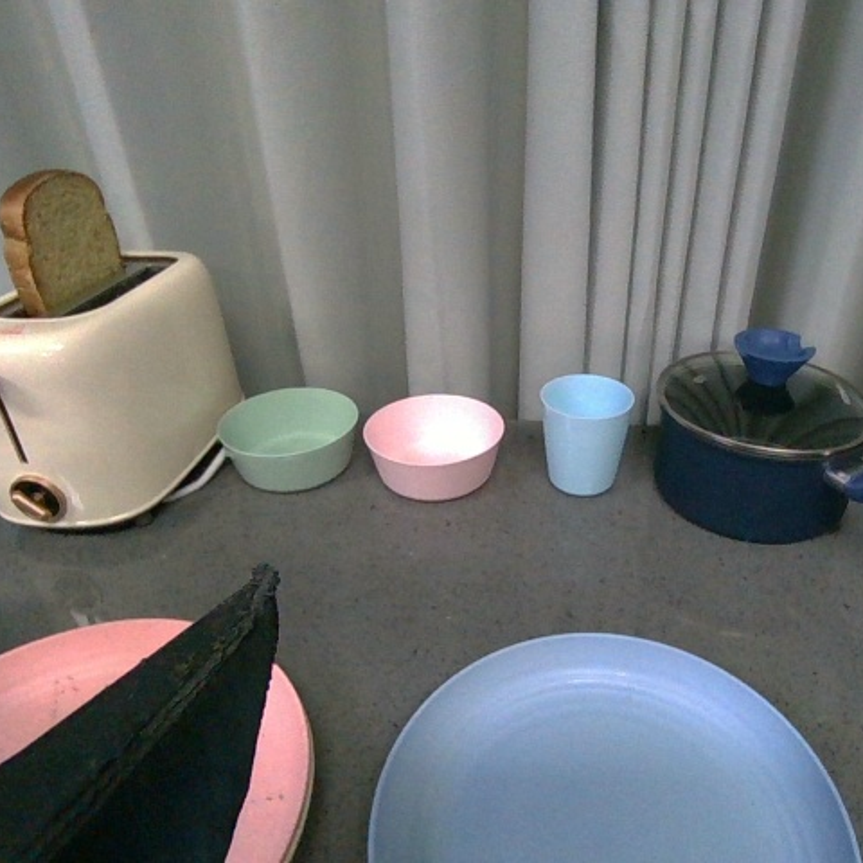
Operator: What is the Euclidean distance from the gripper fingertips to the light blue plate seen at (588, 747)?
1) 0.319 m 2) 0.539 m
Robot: 1)
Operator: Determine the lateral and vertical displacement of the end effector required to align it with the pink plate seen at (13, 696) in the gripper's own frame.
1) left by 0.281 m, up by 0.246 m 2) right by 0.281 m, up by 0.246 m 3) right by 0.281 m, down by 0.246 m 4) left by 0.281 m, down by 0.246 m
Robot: 4)
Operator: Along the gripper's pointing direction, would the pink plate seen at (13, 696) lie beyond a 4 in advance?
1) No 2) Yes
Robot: 2)
